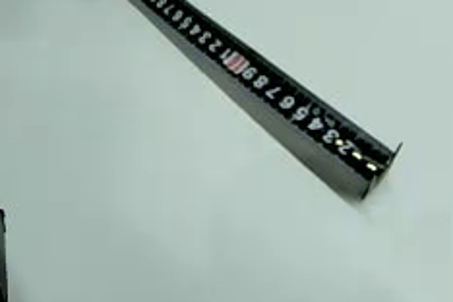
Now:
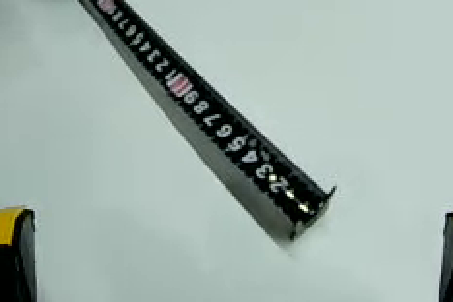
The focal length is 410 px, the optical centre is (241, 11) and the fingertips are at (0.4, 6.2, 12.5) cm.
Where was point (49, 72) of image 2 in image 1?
[92, 60]
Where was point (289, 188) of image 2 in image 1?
[356, 150]
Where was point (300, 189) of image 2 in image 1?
[366, 149]
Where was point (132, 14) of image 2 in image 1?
out of view
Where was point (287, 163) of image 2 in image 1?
[352, 127]
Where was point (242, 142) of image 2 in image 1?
[306, 111]
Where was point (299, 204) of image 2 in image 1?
[367, 163]
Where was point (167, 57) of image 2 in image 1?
[220, 37]
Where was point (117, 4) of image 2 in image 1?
out of view
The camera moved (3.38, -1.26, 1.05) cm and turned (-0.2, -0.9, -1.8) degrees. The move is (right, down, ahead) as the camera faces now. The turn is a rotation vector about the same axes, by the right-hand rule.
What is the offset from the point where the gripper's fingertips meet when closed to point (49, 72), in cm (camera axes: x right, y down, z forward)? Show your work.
Same point in image 1: (92, 60)
Lens distortion: too large to triangulate
Depth by eye ~ 24.1 cm
Right of the camera ~ -12.3 cm
Down from the camera ~ 3.9 cm
From the fingertips = (right, down, depth) - fingertips = (-12.3, 3.9, 24.1) - (0.4, 6.2, 12.5) = (-12.7, -2.3, 11.6) cm
Between the fingers? no
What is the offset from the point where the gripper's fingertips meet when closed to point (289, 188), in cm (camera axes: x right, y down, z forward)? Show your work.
Same point in image 1: (356, 150)
Lens distortion: too large to triangulate
Depth by eye ~ 17.0 cm
Right of the camera ~ 2.1 cm
Down from the camera ~ 7.9 cm
From the fingertips = (right, down, depth) - fingertips = (2.1, 7.9, 17.0) - (0.4, 6.2, 12.5) = (1.7, 1.7, 4.5) cm
Between the fingers? no
